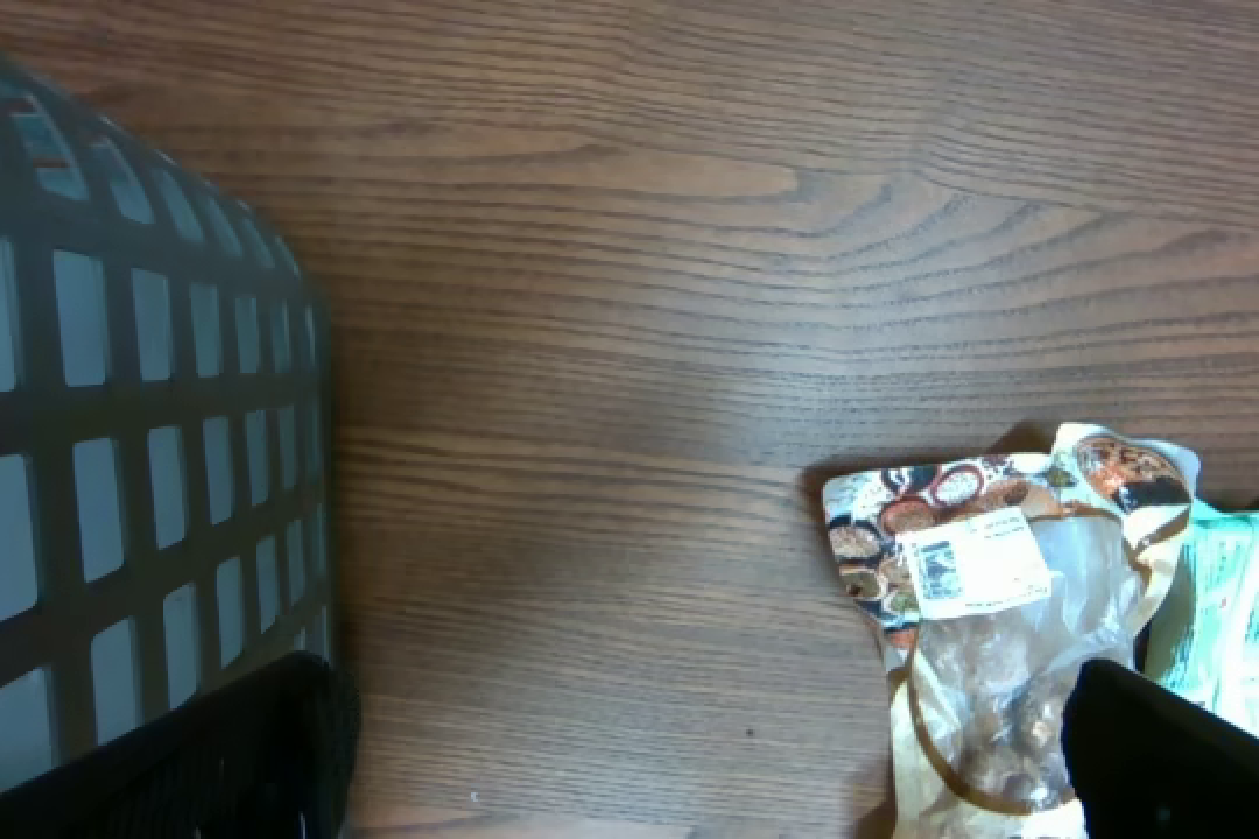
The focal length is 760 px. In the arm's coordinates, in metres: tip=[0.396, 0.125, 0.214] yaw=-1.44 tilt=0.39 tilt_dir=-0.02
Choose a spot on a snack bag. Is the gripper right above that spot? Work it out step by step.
Snack bag: pixel (1008, 551)
Spot straight below the gripper: (671, 467)
Offset right in the picture ≈ 0.126 m
Offset up in the picture ≈ -0.028 m
Picture right, in the arm's axes = (cos(yaw), sin(yaw)) = (cos(-1.44), sin(-1.44)) = (0.130, -0.991)
Picture up, in the arm's axes = (-sin(yaw), cos(yaw)) = (0.991, 0.130)
Move = offset right * picture right + offset up * picture up = 0.126 * (0.130, -0.991) + (-0.028) * (0.991, 0.130) = (-0.011, -0.129) m
Goal = tip + move = (0.396, 0.125) + (-0.011, -0.129) = (0.385, -0.004) m
Distance to move = sqrt((-0.011)^2 + (-0.129)^2) = 0.129 m
Lined up (within 0.02 m)? 0.129 >= 0.02, so no
